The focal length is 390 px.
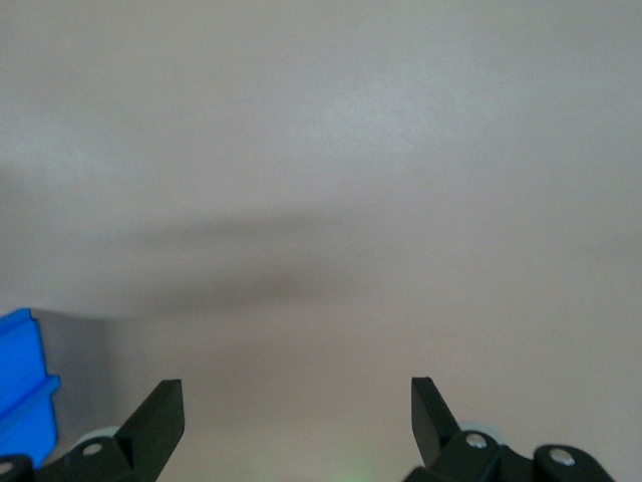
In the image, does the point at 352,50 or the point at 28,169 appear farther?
the point at 28,169

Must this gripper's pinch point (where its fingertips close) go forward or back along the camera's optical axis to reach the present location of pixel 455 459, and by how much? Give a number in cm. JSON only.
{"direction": "back", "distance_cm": 6.6}

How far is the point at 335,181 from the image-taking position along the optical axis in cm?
55.9

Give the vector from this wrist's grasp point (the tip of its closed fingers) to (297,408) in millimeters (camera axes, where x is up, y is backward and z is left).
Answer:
(-212, -471, 32)

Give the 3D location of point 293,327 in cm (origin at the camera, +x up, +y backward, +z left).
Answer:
(-13.3, -60.6, 4.7)

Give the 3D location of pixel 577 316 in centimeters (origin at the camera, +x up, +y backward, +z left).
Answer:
(-11.6, -60.0, -39.6)

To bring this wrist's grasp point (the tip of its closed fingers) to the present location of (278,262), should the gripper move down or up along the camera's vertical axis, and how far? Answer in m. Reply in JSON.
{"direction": "up", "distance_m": 0.030}

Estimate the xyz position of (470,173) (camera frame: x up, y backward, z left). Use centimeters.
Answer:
(10.0, -55.6, -21.2)

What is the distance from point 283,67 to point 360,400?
0.519 meters

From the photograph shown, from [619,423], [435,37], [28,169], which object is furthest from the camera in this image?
[619,423]

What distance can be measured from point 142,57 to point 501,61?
488mm

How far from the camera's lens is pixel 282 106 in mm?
538

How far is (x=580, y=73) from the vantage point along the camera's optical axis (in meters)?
0.527

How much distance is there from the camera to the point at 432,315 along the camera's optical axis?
601 mm

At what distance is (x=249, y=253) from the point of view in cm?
58.2

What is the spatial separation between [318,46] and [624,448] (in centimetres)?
80.6

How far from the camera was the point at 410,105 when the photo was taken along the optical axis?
537mm

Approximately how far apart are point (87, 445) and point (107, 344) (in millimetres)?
591

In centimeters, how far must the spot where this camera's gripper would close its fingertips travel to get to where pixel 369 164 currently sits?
43.3

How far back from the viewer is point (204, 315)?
0.602 m

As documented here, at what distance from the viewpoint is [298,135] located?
546 millimetres

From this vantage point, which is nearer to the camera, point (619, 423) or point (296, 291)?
point (296, 291)

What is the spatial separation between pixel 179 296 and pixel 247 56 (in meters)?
0.363

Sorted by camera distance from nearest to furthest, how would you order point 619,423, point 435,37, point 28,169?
point 435,37 → point 28,169 → point 619,423

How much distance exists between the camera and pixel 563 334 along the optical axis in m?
0.606

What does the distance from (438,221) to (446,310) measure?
14.1cm

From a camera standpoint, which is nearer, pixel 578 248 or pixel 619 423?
pixel 578 248
